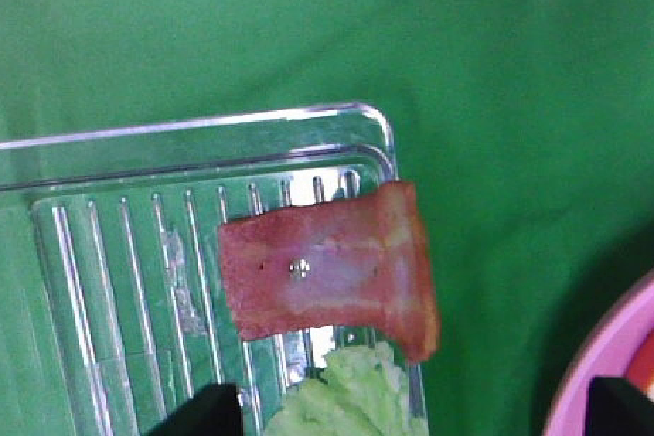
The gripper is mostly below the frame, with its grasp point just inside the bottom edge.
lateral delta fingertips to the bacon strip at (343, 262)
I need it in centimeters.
left by 2.1 centimeters
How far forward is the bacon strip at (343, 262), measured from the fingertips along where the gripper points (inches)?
4.6 inches
